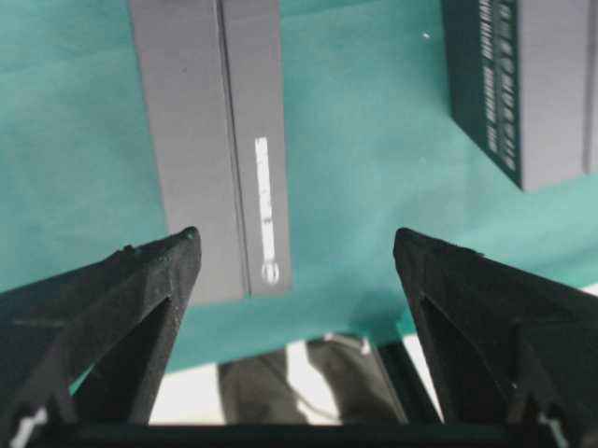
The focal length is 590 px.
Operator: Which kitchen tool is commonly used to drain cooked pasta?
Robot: A colander
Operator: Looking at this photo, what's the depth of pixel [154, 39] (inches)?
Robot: 8.3 in
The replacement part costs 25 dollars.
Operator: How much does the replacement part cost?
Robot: 25 dollars
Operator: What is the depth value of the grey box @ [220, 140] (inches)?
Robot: 9.2 in
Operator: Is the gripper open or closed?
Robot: It is open.
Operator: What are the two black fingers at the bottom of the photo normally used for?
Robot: They are used to grasp and hold objects.
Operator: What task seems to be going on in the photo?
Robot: The gripper seems to be moving over a teal surface to reach for a grey box-like object.
